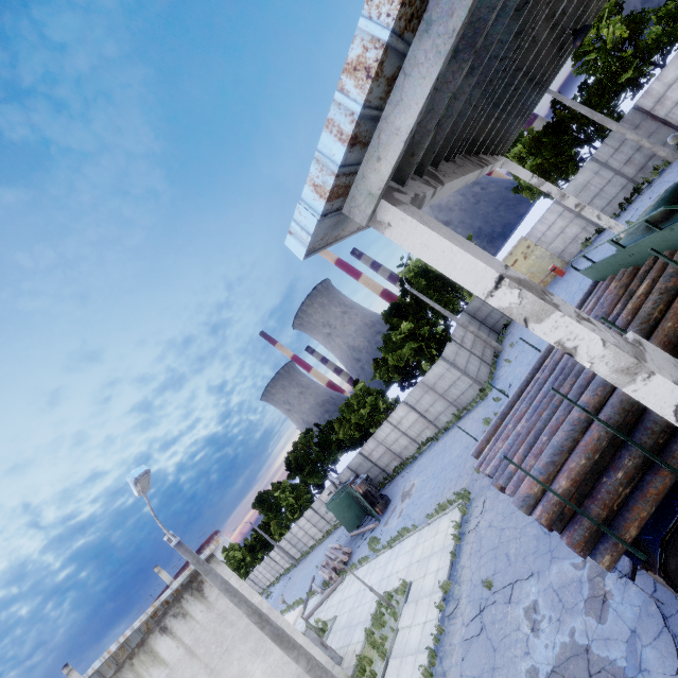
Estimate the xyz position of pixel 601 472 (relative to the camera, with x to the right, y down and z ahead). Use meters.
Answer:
(4.47, 2.28, 5.78)

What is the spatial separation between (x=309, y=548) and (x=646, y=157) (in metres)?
50.6

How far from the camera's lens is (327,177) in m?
2.91

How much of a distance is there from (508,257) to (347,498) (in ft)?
81.5

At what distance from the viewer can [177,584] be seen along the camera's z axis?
1307 centimetres

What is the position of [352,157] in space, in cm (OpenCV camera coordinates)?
(12, -156, 291)

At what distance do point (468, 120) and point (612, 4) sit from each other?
25920 millimetres

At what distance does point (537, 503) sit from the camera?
5.84 m

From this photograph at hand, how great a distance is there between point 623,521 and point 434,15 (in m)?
7.33

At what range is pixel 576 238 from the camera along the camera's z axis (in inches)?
962

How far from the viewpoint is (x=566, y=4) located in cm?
795

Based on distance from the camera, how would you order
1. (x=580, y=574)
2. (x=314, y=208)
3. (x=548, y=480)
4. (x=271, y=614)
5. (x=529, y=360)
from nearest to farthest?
(x=314, y=208) → (x=548, y=480) → (x=580, y=574) → (x=271, y=614) → (x=529, y=360)

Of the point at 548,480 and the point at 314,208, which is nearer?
the point at 314,208

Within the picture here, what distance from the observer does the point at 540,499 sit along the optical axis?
19.2 ft

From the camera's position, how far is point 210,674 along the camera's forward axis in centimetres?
1217

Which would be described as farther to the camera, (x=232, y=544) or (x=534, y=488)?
(x=232, y=544)

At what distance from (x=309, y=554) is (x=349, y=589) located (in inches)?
1027

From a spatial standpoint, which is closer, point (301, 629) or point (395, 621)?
point (395, 621)

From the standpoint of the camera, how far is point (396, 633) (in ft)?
44.8

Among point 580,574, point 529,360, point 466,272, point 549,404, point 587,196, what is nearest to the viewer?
point 466,272

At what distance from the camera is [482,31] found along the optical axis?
124 inches

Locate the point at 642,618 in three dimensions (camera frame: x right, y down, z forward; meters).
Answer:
(5.77, 5.30, 6.44)

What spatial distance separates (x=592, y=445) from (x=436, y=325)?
24731 millimetres
